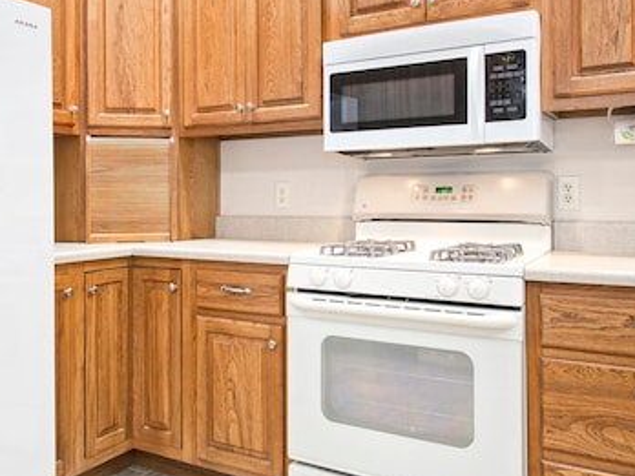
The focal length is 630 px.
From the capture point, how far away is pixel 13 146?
183 cm

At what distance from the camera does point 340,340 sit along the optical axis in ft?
7.09

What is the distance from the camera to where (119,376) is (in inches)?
101

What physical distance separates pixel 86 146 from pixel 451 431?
1.84 metres

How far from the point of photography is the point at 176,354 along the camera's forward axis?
8.29 ft

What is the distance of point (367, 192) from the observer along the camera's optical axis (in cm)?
265

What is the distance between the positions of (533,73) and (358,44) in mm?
631

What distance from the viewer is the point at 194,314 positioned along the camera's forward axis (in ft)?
8.12

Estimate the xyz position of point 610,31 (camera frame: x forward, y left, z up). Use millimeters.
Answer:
(2060, -926, 659)

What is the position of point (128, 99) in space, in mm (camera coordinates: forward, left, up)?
(2710, 838, 614)

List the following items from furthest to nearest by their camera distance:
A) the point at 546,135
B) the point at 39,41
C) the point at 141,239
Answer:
the point at 141,239 → the point at 546,135 → the point at 39,41

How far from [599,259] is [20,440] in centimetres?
190

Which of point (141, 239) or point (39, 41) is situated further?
point (141, 239)

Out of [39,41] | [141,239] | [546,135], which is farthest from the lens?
[141,239]

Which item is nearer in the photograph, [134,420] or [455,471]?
[455,471]

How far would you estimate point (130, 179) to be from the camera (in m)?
2.76

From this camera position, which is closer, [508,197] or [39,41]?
[39,41]

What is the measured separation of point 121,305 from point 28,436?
71 centimetres

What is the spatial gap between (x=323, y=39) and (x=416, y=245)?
90cm

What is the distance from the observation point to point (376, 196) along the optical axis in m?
2.63

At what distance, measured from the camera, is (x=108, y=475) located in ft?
8.63

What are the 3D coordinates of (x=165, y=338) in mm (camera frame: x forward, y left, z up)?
(2541, 616, -402)

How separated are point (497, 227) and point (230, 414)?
1.22 m
